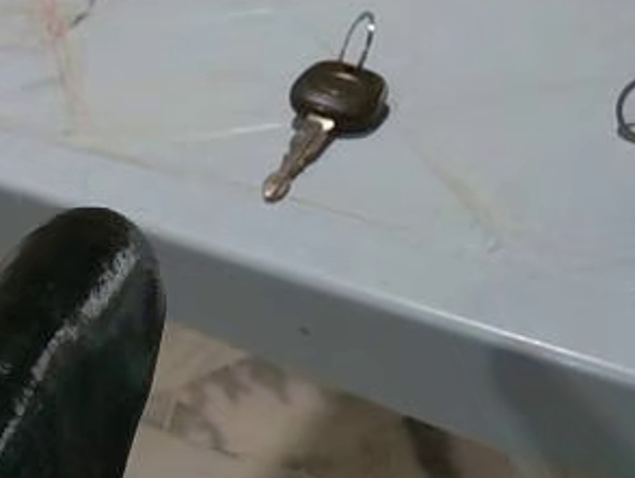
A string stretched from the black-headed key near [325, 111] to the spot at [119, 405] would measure 0.24m.
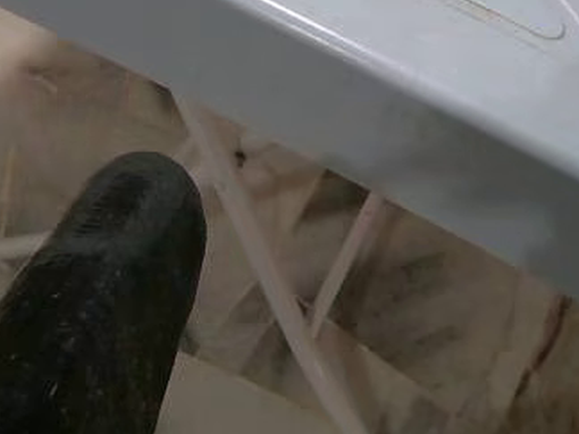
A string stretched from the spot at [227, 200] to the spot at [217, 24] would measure 0.44m.
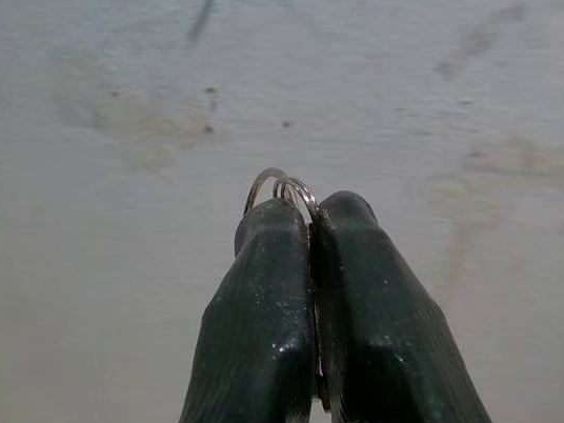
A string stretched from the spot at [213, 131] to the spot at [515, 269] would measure 0.22m.
